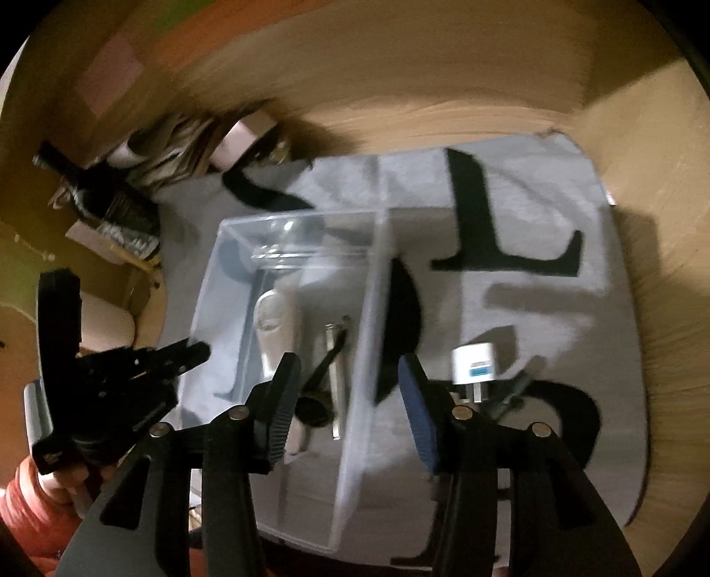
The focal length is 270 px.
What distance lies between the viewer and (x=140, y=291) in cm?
38.3

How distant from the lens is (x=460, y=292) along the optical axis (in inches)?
9.25

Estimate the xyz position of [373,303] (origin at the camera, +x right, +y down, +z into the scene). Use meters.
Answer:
(0.016, 0.005, 0.178)

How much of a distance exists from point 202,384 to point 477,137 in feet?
1.537

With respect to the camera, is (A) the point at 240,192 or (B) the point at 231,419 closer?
(B) the point at 231,419

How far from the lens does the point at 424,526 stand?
0.168 m

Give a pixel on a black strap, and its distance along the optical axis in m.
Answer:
[510, 394], 0.174 m

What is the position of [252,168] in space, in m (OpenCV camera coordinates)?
(-0.113, -0.148, 0.281)

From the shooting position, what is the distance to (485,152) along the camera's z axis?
0.269m

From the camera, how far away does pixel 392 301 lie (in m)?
0.251

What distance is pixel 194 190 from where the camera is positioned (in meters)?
0.281

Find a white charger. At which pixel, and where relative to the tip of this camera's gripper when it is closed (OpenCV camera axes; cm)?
[475, 365], offset (8.9, 1.4, 4.9)

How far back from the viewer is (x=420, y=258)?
25.8 cm

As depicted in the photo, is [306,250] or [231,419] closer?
[231,419]

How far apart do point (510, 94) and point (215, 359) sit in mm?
482

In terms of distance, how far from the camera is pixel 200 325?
22.1 cm

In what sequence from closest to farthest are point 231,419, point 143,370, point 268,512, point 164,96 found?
1. point 231,419
2. point 143,370
3. point 268,512
4. point 164,96

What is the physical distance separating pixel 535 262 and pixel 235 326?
0.318 metres

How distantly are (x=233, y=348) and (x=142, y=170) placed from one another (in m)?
0.268
